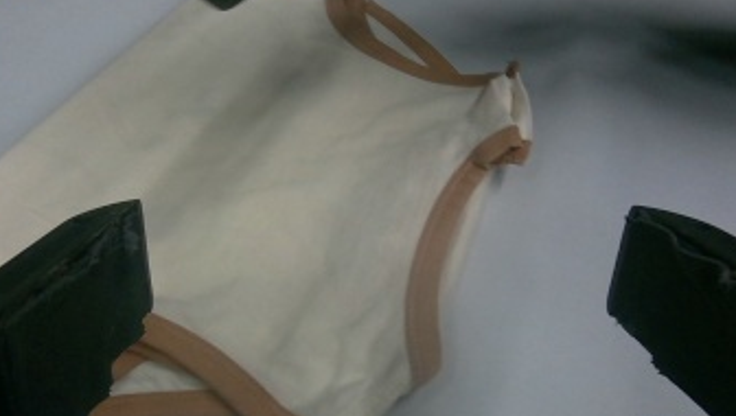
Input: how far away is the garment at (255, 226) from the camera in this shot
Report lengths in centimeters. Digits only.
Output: 21.5
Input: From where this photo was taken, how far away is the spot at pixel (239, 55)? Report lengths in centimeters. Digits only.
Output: 28.5
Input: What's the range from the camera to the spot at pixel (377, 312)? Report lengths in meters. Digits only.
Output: 0.195
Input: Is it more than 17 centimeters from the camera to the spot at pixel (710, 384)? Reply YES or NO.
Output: NO
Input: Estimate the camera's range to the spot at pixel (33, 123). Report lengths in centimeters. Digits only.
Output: 24.6
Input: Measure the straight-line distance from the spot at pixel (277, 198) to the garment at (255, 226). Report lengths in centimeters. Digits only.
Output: 1.8
